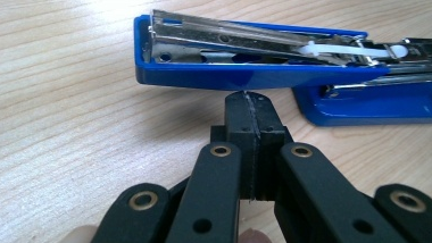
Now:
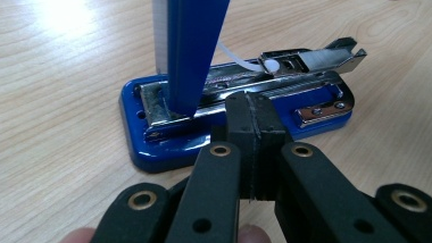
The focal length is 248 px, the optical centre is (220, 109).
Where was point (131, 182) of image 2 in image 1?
[303, 131]
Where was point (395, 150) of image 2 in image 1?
out of view
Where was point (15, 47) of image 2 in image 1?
[192, 0]
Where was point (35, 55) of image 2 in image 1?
[208, 9]
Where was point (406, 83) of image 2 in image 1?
out of view
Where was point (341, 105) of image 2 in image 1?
out of view
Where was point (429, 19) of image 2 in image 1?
out of view
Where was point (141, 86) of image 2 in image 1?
moved
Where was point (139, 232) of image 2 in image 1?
on the gripper
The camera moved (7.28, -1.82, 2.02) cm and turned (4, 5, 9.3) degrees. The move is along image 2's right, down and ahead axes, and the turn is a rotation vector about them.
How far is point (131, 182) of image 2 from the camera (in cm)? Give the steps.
Match in image 1: (303, 131)
Lens distortion: small
Corrected for the turn = (303, 131) rotated by (-4, -5, -9.3) degrees = (284, 136)
Disparity in x = 284 − 131 = 153 px
Pixels from centre = 284 − 220 = 64 px
Depth = (focal length × move right − pixels from centre × move ahead) ÷ disparity = (248 × 7.28 − 64 × 2.02) ÷ 153 = (1805.44 − 129.28) ÷ 153 = 1676.16 ÷ 153 = 11.0 cm
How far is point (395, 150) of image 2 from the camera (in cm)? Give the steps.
Match in image 1: out of view, so can't triangulate
Estimated depth ≈ 15.5 cm
